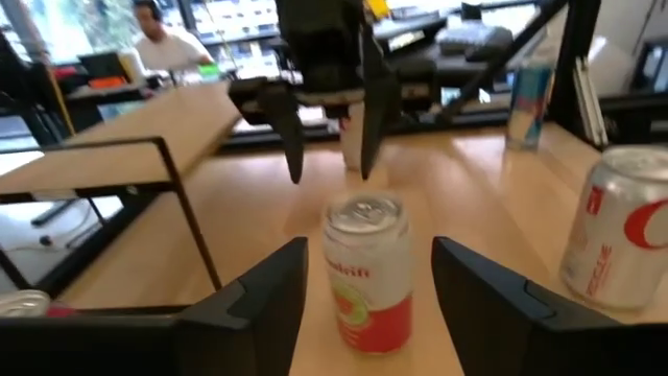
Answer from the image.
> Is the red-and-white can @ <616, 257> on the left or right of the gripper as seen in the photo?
Right
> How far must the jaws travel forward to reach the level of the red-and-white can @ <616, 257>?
12.6 cm
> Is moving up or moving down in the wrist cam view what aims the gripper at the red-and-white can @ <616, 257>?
Down
